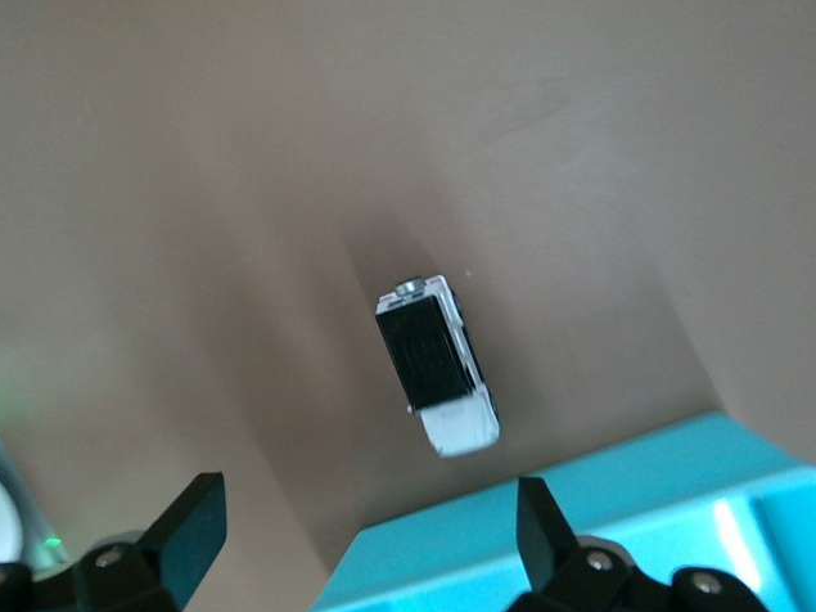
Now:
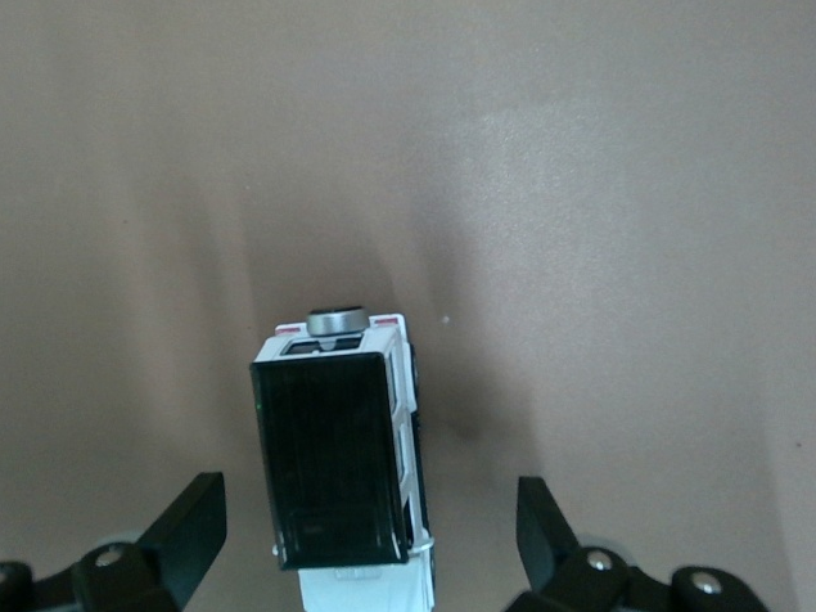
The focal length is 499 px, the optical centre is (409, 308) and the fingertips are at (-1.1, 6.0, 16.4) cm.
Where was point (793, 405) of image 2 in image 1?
[678, 269]
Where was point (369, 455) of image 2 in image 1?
[440, 345]
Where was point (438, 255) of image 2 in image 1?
[455, 239]
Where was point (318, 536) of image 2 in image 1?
[426, 392]
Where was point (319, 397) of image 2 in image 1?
[411, 321]
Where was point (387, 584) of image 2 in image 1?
[468, 413]
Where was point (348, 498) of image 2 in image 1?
[435, 368]
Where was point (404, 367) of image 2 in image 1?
[449, 301]
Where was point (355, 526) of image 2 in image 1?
[442, 382]
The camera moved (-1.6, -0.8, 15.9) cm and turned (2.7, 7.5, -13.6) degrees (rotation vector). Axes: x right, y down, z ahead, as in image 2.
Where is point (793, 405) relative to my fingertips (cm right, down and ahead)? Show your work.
In image 1: (678, 269)
Lens distortion: small
Without the rotation = (678, 269) rotated by (-2.7, -7.5, 13.6) degrees = (598, 347)
Shift in x = 598 - 793 = -195 px
Pixels from centre = 598 - 409 = 189 px
Depth = (focal length * move right - pixels from centre * move ahead) / shift = (499 * (-1.6) - 189 * 15.9) / (-195) = (-798.4 - 3005.1) / (-195) = -3803.5 / (-195) = 19.5 cm
Right of the camera ~ 15.2 cm
Down from the camera ~ 3.9 cm
Offset = (right, down, depth) - fingertips = (15.2, 3.9, 19.5) - (-1.1, 6.0, 16.4) = (16.3, -2.1, 3.1) cm
Would closing now pinch that exact spot? no
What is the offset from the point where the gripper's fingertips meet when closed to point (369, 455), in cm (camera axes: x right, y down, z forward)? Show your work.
In image 1: (440, 345)
Lens distortion: small
Without the rotation = (440, 345) rotated by (-2.7, -7.5, 13.6) degrees = (363, 367)
Shift in y = 367 - 455 = -88 px
Pixels from centre = 367 - 308 = 59 px
Depth = (focal length * move down - pixels from centre * move ahead) / shift = (499 * (-0.8) - 59 * 15.9) / (-88) = (-399.2 - 938.1) / (-88) = -1337.3 / (-88) = 15.2 cm
Right of the camera = (x - centre x) * depth / focal length = (369 - 409) * 15.2 / 499 = -1.2 cm
Down from the camera = (y - centre y) * depth / focal length = (455 - 308) * 15.2 / 499 = 4.5 cm
Offset = (right, down, depth) - fingertips = (-1.2, 4.5, 15.2) - (-1.1, 6.0, 16.4) = (-0.1, -1.5, -1.2) cm
Would closing now pinch that exact spot? maybe
